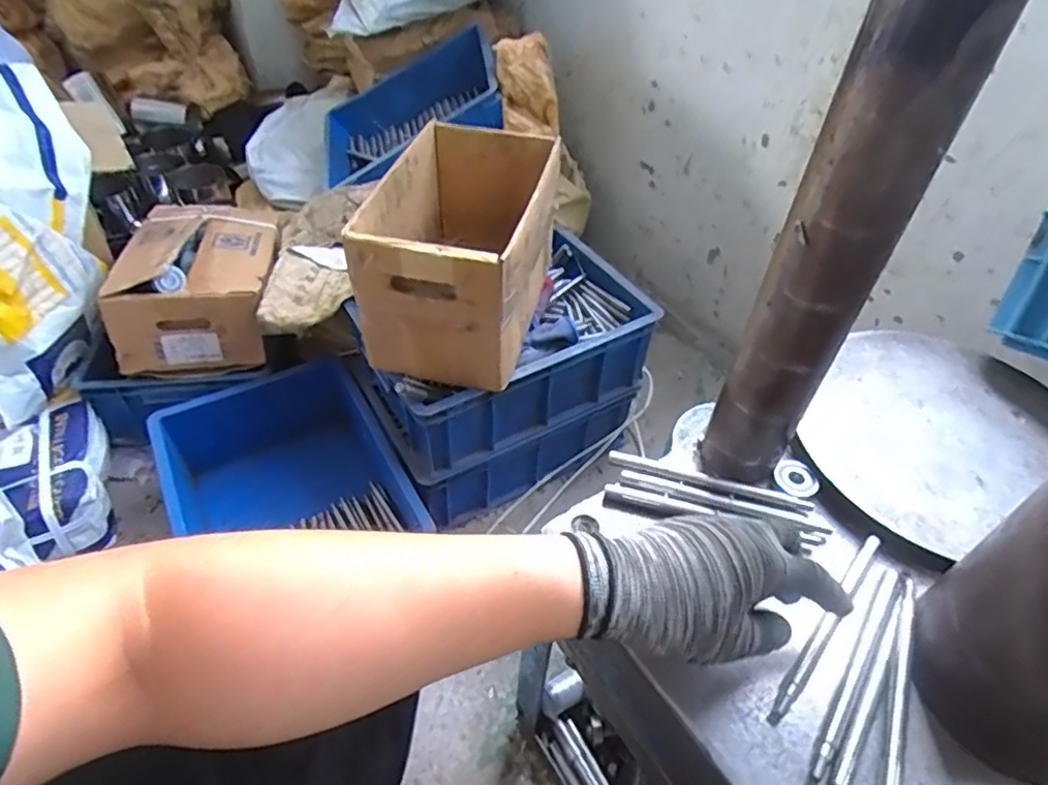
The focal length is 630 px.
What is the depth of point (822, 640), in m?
0.435
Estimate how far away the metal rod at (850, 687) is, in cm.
42.0
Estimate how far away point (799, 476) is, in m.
0.515
